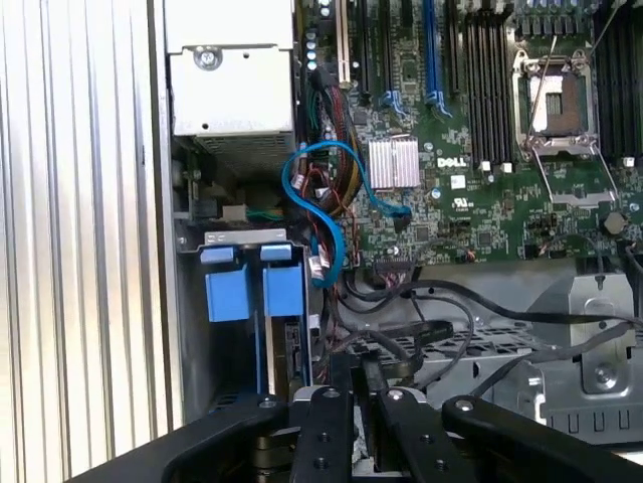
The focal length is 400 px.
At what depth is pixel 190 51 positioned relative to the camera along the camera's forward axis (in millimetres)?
205

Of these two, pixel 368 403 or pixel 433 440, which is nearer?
pixel 433 440

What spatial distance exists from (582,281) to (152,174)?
362 mm

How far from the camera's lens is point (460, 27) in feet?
1.18

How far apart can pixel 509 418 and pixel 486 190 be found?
30.6cm

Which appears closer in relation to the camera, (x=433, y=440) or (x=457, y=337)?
(x=433, y=440)

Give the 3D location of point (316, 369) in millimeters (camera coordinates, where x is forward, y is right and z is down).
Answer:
(241, -2, 75)

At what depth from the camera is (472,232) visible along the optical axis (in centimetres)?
36.4

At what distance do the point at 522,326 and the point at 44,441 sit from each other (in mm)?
433

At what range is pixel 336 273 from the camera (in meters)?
0.26

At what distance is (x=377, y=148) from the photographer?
34.9cm

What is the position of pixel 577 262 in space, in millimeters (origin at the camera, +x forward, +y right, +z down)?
(379, 246, 15)

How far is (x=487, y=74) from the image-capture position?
14.22 inches

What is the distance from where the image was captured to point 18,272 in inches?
13.62

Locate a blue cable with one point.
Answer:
[329, 223]

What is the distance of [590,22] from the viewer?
36.8 centimetres

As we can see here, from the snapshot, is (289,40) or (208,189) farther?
(208,189)

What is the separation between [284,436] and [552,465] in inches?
2.35
